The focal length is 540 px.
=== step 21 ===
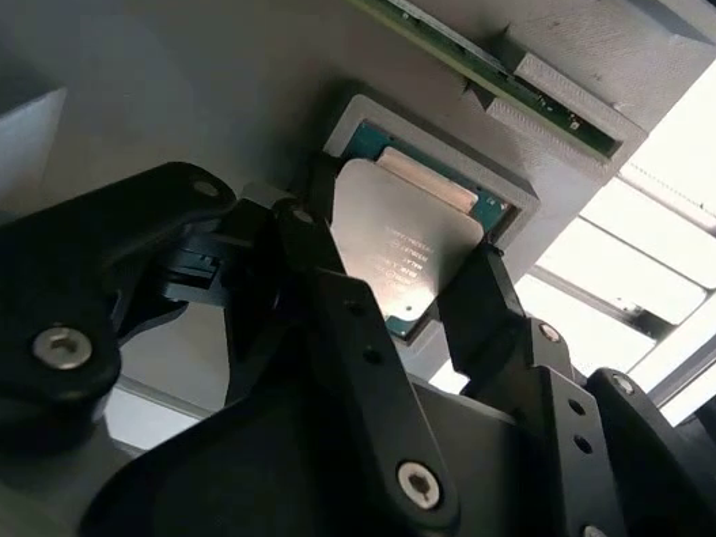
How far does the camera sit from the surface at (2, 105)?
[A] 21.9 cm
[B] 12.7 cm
[B]
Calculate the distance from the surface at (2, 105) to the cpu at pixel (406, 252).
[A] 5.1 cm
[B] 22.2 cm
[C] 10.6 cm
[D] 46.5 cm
[C]
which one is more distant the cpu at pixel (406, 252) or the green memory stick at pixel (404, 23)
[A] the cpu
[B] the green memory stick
[A]
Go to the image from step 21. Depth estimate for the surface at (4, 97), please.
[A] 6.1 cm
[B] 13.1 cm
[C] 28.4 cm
[B]
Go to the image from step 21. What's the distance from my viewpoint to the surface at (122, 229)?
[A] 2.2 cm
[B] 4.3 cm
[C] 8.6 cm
[C]
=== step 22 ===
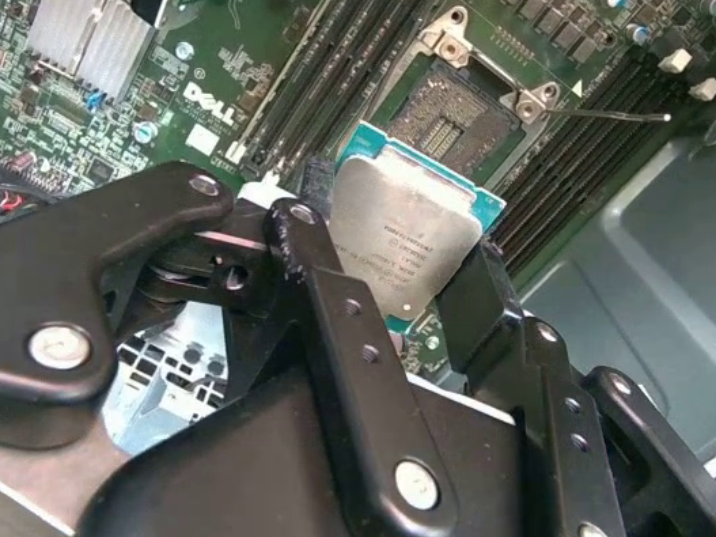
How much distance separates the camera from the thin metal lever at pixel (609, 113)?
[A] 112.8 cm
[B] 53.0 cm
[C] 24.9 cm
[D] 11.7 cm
[C]
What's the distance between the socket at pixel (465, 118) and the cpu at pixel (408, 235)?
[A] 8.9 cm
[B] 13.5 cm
[B]
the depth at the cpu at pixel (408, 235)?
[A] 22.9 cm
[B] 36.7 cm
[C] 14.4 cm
[C]
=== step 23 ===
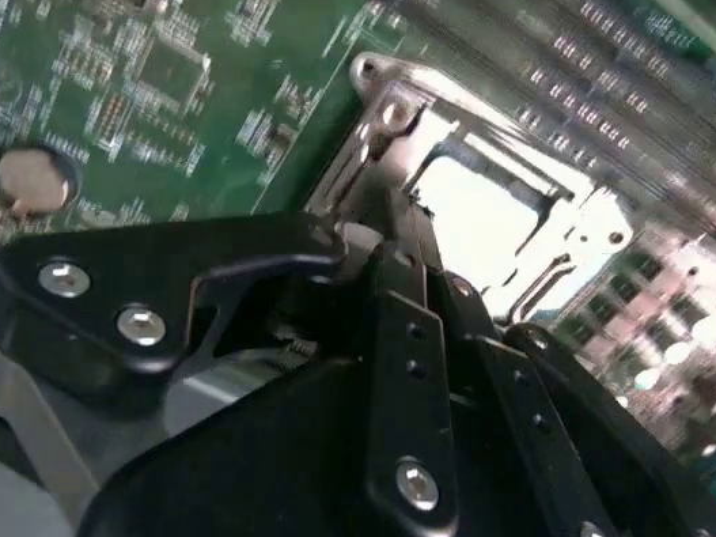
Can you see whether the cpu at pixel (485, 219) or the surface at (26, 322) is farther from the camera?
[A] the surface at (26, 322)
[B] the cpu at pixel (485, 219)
[B]
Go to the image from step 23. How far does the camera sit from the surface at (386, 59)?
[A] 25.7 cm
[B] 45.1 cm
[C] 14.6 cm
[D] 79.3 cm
[C]
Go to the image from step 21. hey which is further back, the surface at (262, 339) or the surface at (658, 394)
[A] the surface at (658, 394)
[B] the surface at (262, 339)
[A]
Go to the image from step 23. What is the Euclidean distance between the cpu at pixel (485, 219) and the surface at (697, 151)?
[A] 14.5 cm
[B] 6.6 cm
[B]
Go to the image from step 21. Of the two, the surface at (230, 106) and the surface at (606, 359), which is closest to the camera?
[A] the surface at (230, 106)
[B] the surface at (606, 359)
[A]
